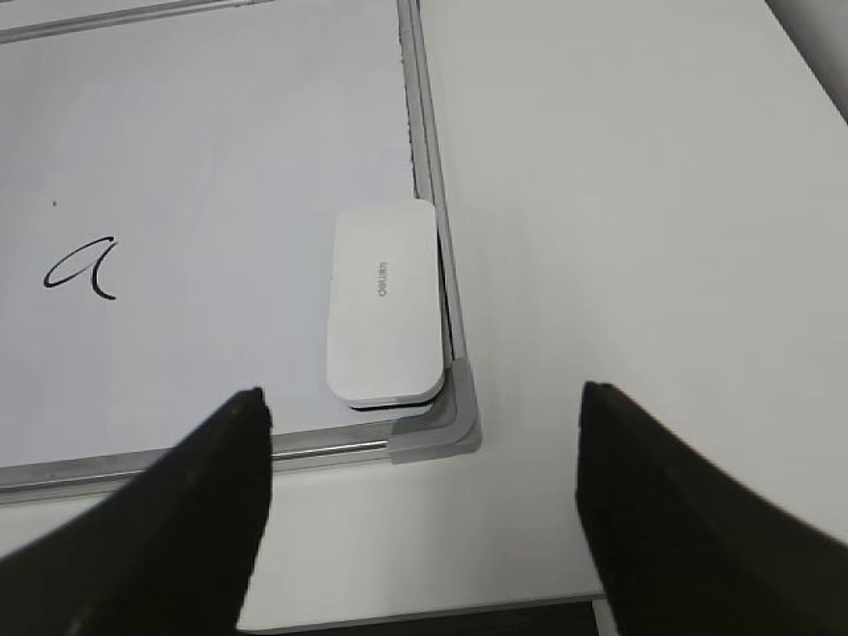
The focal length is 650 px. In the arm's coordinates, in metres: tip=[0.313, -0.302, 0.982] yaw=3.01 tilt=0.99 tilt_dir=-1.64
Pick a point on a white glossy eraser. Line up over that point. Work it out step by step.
White glossy eraser: at (384, 330)
Going straight down, the gripper lands at: (456, 592)
Error right in the picture ≈ -0.035 m
Error up in the picture ≈ 0.136 m
Picture right, in the arm's axes = (cos(yaw), sin(yaw)) = (cos(3.01), sin(3.01)) = (-0.991, 0.131)
Picture up, in the arm's axes = (-sin(yaw), cos(yaw)) = (-0.131, -0.991)
Move = error right * picture right + error up * picture up = -0.035 * (-0.991, 0.131) + 0.136 * (-0.131, -0.991) = (0.017, -0.139) m
Goal = tip + move = (0.313, -0.302) + (0.017, -0.139) = (0.330, -0.441) m
Length of the move = sqrt(0.017^2 + (-0.139)^2) = 0.140 m
Lined up before moving (within 0.02 m)? 0.140 >= 0.02, so no
